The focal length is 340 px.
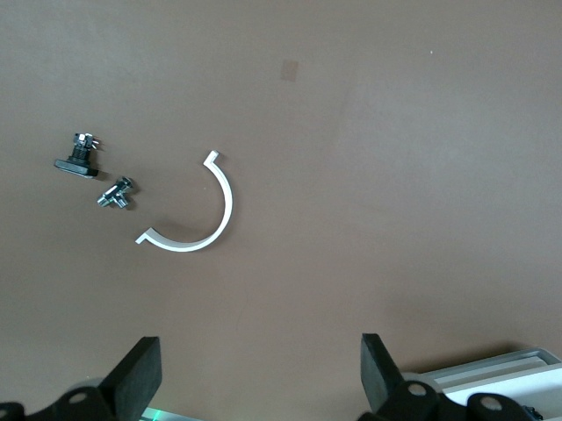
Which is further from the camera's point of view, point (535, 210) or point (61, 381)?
point (61, 381)

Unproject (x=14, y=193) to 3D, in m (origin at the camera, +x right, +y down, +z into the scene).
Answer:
(-0.432, -0.034, 0.542)

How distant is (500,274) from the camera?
1.899ft

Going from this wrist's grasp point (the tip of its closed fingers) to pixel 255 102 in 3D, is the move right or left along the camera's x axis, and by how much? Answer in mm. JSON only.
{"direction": "left", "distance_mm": 32}

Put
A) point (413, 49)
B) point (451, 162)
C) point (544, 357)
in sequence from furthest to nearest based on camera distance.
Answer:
point (544, 357)
point (451, 162)
point (413, 49)

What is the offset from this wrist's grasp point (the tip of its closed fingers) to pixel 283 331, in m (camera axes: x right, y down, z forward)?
(0.009, 0.143, 0.433)

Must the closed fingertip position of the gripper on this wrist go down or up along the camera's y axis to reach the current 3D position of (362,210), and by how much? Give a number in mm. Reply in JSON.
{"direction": "up", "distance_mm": 69}

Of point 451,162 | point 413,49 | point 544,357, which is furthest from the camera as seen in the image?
point 544,357

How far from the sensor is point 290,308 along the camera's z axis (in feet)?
1.93

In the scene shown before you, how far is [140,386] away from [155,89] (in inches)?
18.87

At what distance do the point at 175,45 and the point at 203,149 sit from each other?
0.512 ft

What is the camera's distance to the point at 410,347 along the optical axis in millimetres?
606

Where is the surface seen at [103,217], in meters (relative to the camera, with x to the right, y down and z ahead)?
(-0.294, 0.004, 0.551)

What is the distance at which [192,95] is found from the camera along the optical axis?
51.4cm

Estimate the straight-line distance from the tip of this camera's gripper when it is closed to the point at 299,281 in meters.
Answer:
0.42

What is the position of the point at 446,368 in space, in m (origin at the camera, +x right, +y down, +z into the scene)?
(0.296, 0.281, 0.613)

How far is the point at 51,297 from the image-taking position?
580 millimetres

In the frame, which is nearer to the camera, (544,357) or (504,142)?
(504,142)

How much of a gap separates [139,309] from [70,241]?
0.524ft

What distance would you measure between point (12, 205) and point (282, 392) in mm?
560

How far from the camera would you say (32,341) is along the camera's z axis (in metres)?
0.60

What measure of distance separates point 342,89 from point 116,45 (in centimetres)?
34.1

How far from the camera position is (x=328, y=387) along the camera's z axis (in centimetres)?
62.2

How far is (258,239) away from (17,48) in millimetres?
457

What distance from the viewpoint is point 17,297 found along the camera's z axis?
1.899 ft

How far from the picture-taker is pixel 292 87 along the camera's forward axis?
513 millimetres
